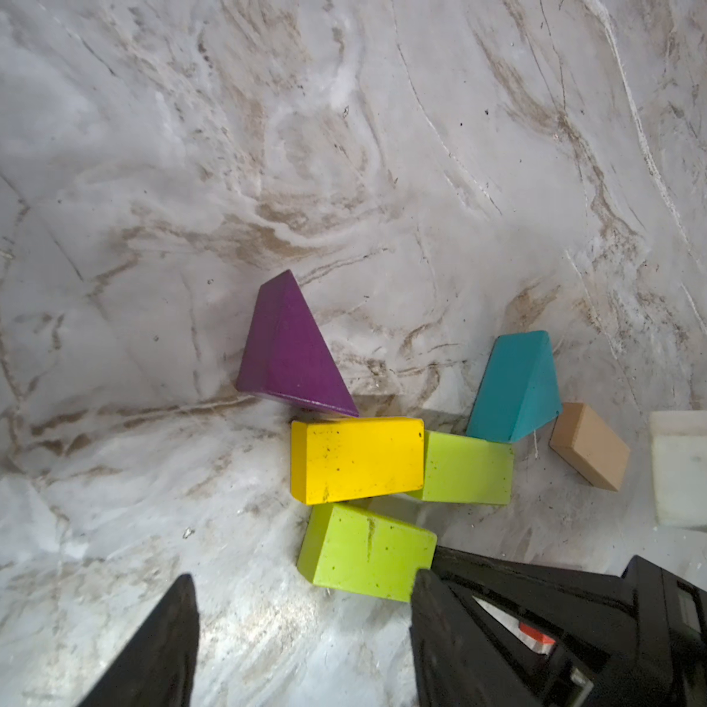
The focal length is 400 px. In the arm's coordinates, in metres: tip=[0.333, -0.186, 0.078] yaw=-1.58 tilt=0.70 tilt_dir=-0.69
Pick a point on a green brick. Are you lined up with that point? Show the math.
Green brick: at (366, 553)
Where the gripper would land if lowered vertically: (224, 515)
Gap right in the picture ≈ 0.055 m
Gap up in the picture ≈ -0.018 m
Picture right, in the arm's axes = (cos(yaw), sin(yaw)) = (cos(-1.58), sin(-1.58)) = (-0.009, -1.000)
Picture up, in the arm's axes = (-sin(yaw), cos(yaw)) = (1.000, -0.009)
Move = gap right * picture right + gap up * picture up = 0.055 * (-0.009, -1.000) + (-0.018) * (1.000, -0.009) = (-0.018, -0.055) m
New position = tip + move = (0.333, -0.186) + (-0.018, -0.055) = (0.315, -0.241) m
Length of the move = sqrt((-0.018)^2 + (-0.055)^2) = 0.058 m
Lined up (within 0.02 m)? 0.058 >= 0.02, so no
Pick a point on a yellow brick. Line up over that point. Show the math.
Yellow brick: at (350, 458)
Where the gripper would land if lowered vertically: (224, 515)
Gap right in the picture ≈ 0.048 m
Gap up in the picture ≈ 0.018 m
Picture right, in the arm's axes = (cos(yaw), sin(yaw)) = (cos(-1.58), sin(-1.58)) = (-0.009, -1.000)
Picture up, in the arm's axes = (-sin(yaw), cos(yaw)) = (1.000, -0.009)
Move = gap right * picture right + gap up * picture up = 0.048 * (-0.009, -1.000) + 0.018 * (1.000, -0.009) = (0.018, -0.048) m
New position = tip + move = (0.333, -0.186) + (0.018, -0.048) = (0.351, -0.234) m
Length of the move = sqrt(0.018^2 + (-0.048)^2) = 0.051 m
Lined up before moving (within 0.02 m)? 0.051 >= 0.02, so no
